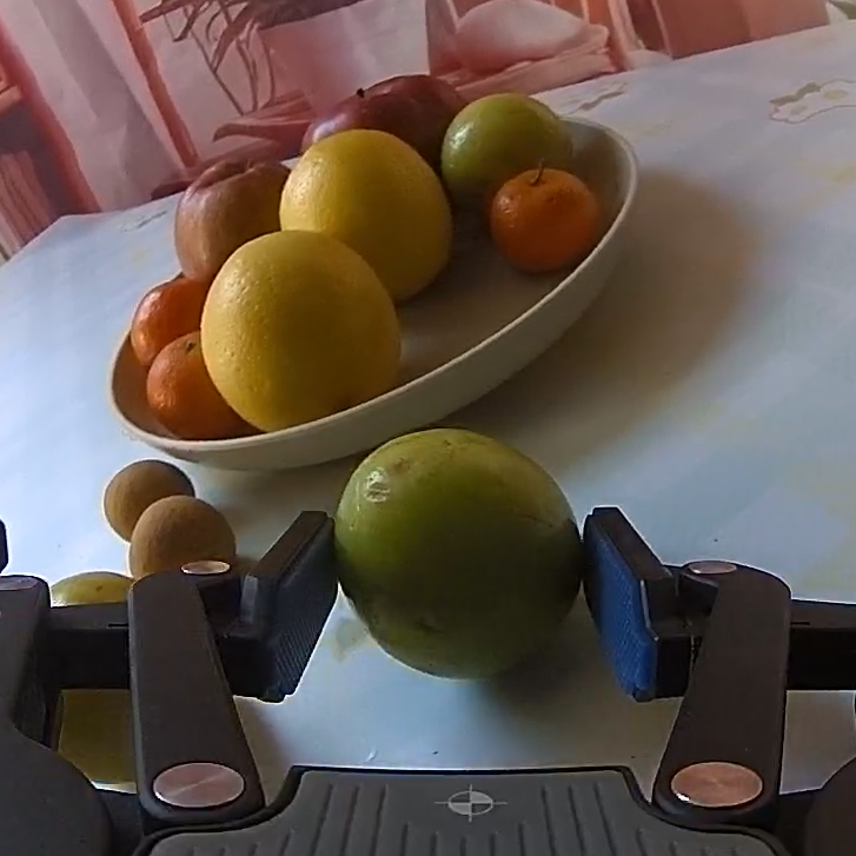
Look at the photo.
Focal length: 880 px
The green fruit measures 4 centimeters across.
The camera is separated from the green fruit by 13 centimeters.
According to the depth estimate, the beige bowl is 24 centimeters from the camera.
